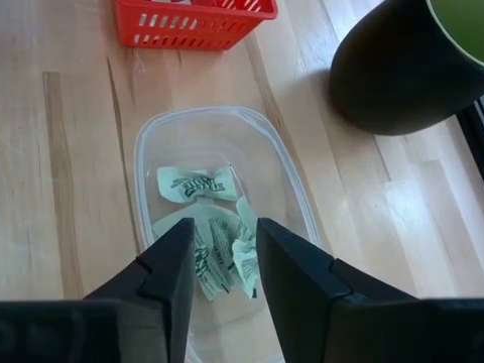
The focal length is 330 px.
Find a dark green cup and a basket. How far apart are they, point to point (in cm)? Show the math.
Dark green cup: pixel (429, 51), depth: about 20.7 cm
Basket: pixel (207, 26), depth: about 22.8 cm
Gap across the image: about 14.3 cm
Depth gap = 22.8 - 20.7 = 2.1 cm
Total distance = sqrt(gap across the image^2 + depth gap^2) = sqrt(14.3^2 + 2.1^2) = 14.5 cm
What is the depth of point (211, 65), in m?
0.265
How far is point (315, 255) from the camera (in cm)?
7.7
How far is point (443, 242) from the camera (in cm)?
29.0
